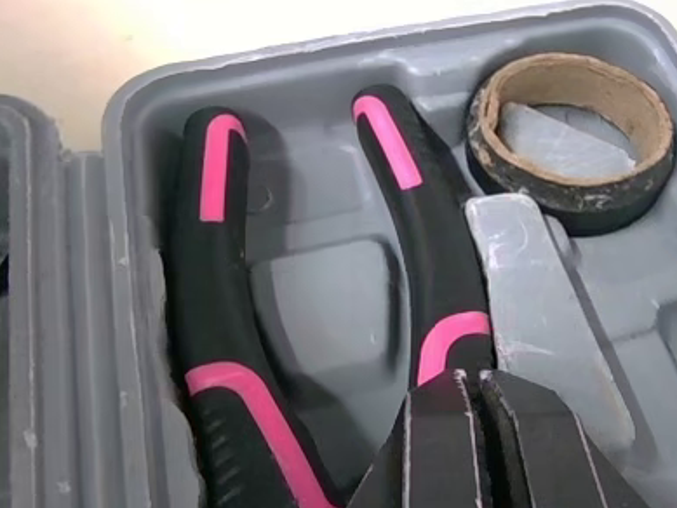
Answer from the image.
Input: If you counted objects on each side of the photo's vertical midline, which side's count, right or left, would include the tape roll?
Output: Right.
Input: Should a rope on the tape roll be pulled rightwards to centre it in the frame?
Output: No.
